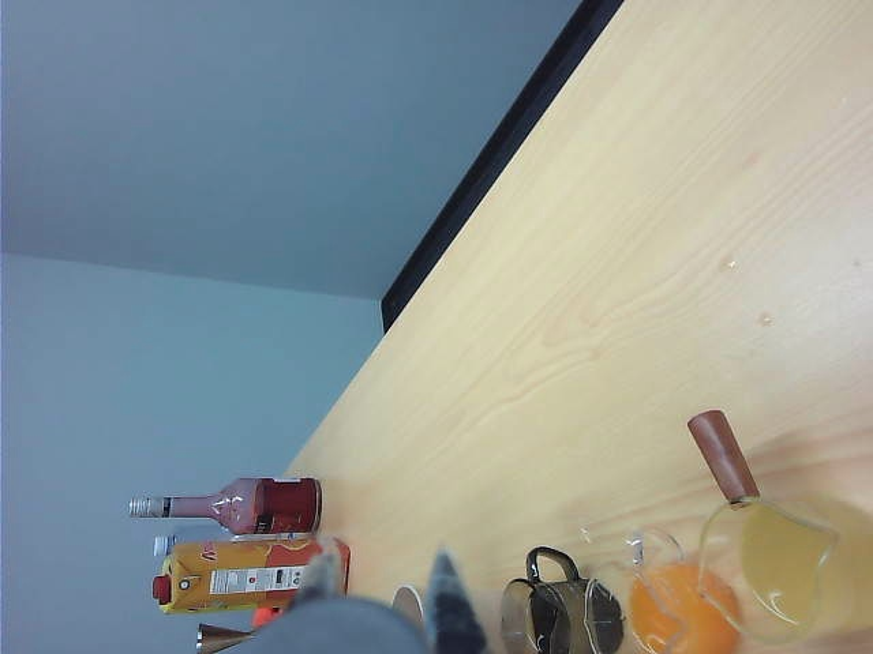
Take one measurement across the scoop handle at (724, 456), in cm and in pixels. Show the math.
Real size ~ 1.7 cm
Endpoints: (708, 465), (740, 449)
Size in pixels = sqrt((740 - 708)**2 + (465 - 449)**2) = 36 px
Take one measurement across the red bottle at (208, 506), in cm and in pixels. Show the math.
Real size ~ 28.1 cm
Endpoints: (130, 506), (319, 506)
Size in pixels = 319 - 130 = 189 px
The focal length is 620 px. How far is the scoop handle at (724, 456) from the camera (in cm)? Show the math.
Distance = focal length * real size / size in pixels = 620 * 1.7 / 36 = 29.3 cm
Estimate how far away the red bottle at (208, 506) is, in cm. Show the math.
Distance = focal length * real size / size in pixels = 620 * 28.1 / 189 = 92.2 cm
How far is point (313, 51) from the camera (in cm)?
168.3
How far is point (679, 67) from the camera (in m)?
0.409
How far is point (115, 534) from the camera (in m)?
1.934
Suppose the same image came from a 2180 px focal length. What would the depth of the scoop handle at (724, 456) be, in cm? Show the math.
Distance = focal length * real size / size in pixels = 2180 * 1.7 / 36 = 102.9 cm
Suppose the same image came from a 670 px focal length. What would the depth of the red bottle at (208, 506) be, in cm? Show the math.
Distance = focal length * real size / size in pixels = 670 * 28.1 / 189 = 99.6 cm
